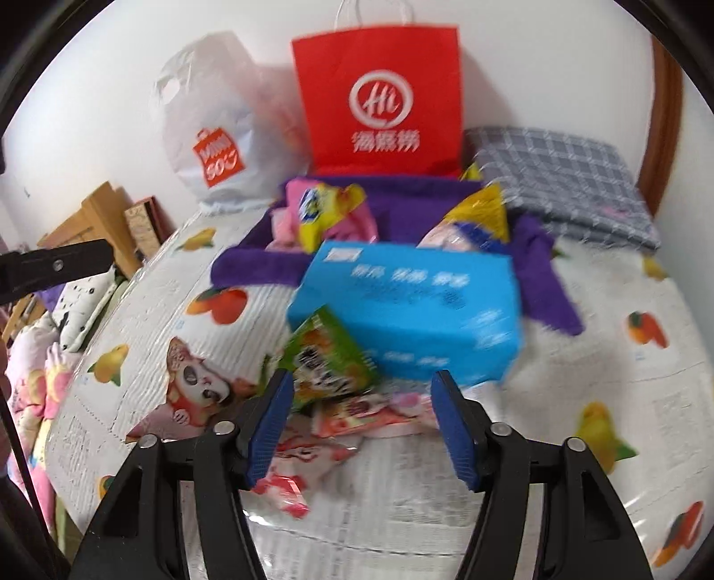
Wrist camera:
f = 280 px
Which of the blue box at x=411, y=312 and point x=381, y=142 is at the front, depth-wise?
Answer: The blue box at x=411, y=312
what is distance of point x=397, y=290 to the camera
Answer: 17.6 cm
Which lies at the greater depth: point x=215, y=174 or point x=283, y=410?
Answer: Point x=215, y=174
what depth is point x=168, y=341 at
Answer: 24.2 cm
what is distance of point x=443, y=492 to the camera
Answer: 13.4 cm
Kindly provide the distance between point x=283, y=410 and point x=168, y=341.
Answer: 23.4 cm
